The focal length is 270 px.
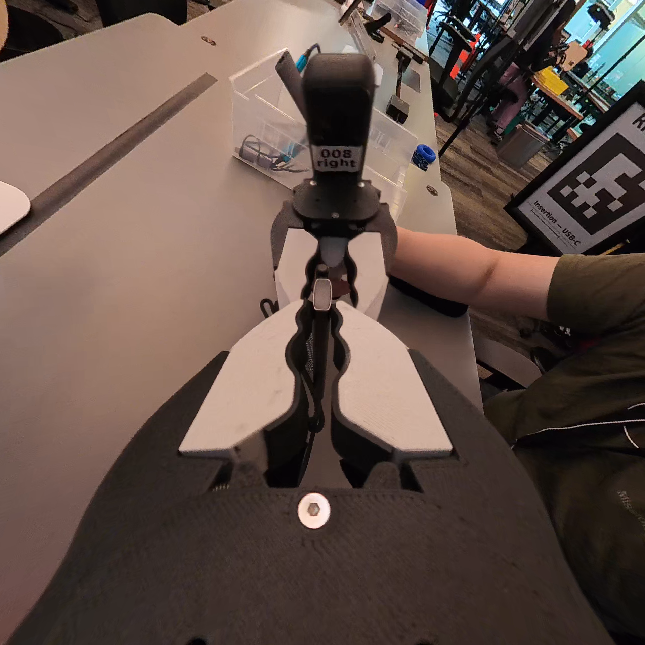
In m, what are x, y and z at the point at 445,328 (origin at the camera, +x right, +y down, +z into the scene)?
(0.202, 0.010, 0.444)

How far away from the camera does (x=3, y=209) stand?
0.260 meters

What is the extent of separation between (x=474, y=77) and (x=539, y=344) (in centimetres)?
177.2

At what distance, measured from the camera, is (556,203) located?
69.2 cm

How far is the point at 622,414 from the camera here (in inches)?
12.66

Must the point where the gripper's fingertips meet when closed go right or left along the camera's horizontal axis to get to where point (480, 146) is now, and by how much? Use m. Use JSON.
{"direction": "right", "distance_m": 1.992}

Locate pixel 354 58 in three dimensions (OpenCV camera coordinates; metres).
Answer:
(0.019, -0.152, 0.156)

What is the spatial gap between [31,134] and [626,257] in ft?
2.384

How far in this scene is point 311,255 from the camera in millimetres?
205

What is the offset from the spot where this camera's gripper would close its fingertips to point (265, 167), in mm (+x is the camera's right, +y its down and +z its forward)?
(-91, -241, 291)

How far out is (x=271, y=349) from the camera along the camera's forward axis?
0.095 m

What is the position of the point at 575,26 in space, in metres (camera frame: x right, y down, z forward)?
(3.432, -4.011, 3.669)

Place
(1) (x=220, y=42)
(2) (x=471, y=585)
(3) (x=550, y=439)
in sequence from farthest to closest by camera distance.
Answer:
(1) (x=220, y=42) > (3) (x=550, y=439) > (2) (x=471, y=585)

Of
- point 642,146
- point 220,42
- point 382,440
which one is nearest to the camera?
point 382,440

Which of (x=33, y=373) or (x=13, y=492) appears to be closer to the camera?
(x=13, y=492)

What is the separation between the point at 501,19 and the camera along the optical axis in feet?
12.323

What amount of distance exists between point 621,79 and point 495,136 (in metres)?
2.506

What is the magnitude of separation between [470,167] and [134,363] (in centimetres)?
366.0

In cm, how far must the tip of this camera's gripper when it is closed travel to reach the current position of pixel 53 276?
27.7

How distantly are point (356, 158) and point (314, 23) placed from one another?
4.177ft

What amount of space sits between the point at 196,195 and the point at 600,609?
0.732 metres

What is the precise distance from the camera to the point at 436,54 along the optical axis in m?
4.158

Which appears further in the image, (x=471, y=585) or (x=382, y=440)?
(x=382, y=440)

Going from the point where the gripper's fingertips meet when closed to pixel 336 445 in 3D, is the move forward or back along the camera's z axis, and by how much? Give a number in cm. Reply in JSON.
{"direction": "back", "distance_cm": 6.8}

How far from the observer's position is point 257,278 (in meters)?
0.344

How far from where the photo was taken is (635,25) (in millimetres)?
3978

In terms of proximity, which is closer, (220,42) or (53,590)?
(53,590)
